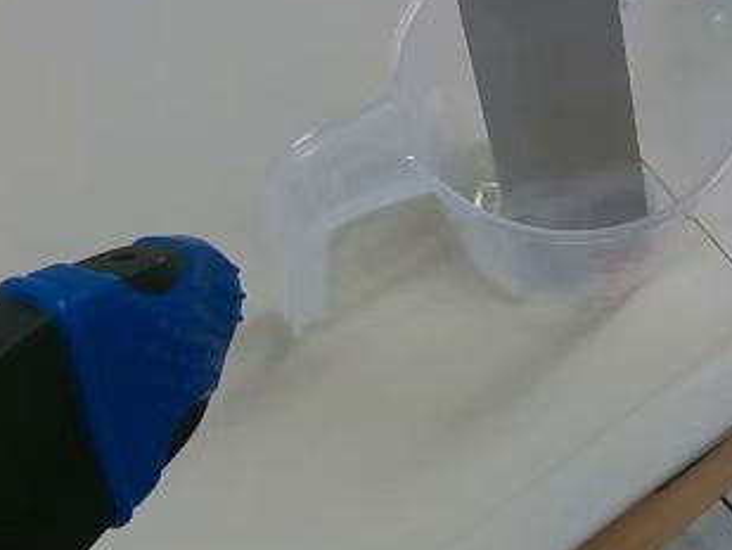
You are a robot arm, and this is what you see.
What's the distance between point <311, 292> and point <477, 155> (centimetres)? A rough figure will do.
Somewhere around 7 cm.
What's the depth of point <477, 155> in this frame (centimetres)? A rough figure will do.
About 32 cm.
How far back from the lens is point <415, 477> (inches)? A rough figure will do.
Roughly 11 in from the viewpoint.
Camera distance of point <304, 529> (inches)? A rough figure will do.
It's 11 in away.
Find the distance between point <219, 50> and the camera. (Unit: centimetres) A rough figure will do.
Its depth is about 35 cm.
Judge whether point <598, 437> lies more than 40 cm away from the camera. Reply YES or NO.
NO
